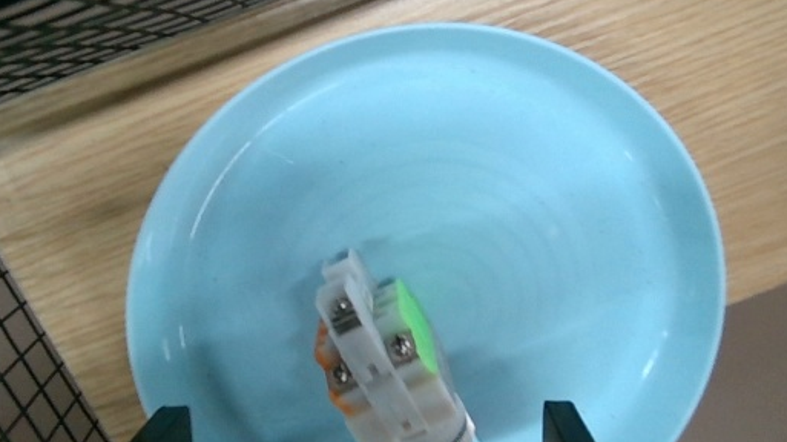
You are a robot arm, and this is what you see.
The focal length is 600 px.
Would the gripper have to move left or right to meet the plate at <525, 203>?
right

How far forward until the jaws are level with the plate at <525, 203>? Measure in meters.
0.038

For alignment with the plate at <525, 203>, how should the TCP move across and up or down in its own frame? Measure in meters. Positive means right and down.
[0.049, -0.056]

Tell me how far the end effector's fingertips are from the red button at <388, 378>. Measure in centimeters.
1.2

